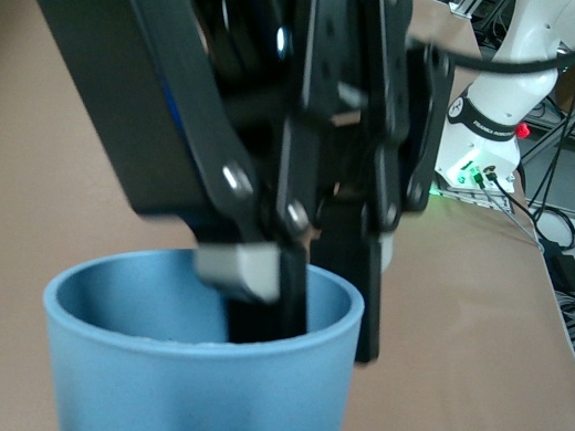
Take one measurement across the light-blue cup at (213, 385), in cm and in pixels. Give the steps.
True size ~ 6.6 cm
Opposite edges: (54, 385), (348, 385)
Size in the image = 348 - 54 = 294 px
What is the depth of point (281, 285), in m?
0.115
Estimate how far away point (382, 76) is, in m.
0.135
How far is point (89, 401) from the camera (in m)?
0.085
